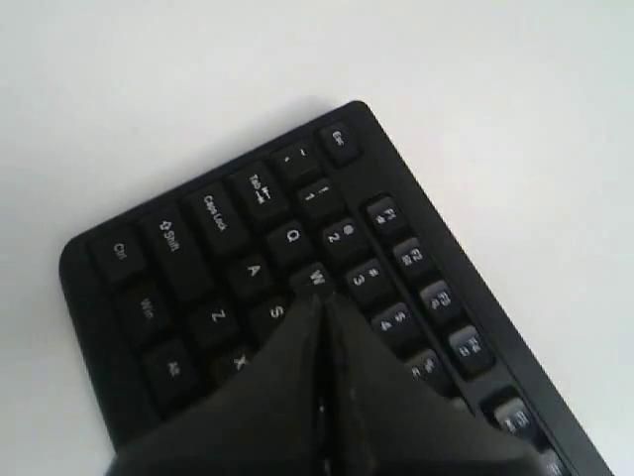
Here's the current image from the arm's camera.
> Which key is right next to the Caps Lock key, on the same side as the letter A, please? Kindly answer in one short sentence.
The A key is right next to the Caps Lock key.
> Camera-to-point at (325,336) range in inches? No need to be exact.
~4 inches
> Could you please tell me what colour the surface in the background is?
White or off-white
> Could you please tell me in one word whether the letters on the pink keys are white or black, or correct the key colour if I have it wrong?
Black
> how much further is the point at (297,29) than the point at (382,305) from the cam
In inches, please. No need to be exact.
~2 inches
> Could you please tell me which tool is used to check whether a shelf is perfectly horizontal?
A spirit level
> What is the depth value of the keyboard located at (219,228) in inches? No need to be exact.
~7 inches
